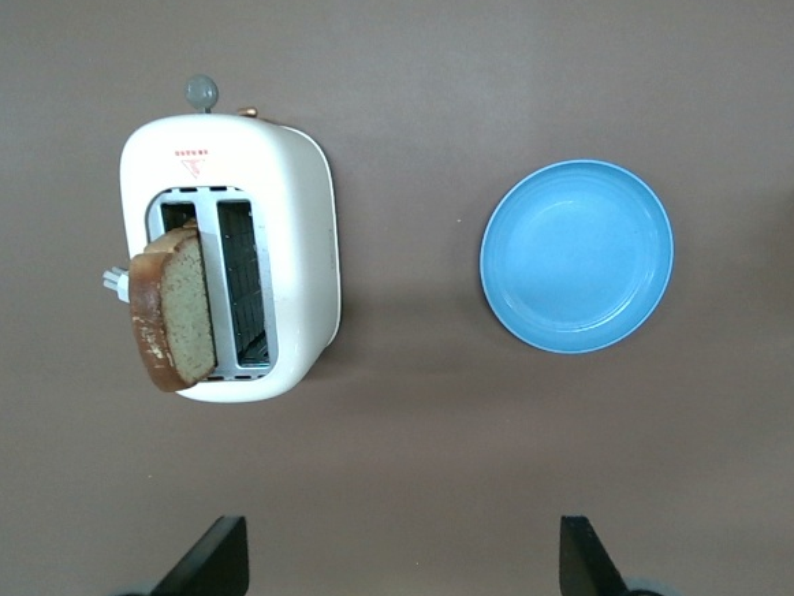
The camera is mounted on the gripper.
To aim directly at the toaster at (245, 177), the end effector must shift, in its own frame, up.
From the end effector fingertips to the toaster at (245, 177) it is 31 centimeters.
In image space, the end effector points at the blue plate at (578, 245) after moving up.
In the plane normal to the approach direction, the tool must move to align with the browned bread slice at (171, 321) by 17 centimeters left and 5 centimeters up.
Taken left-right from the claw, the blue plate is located 16 centimeters right.
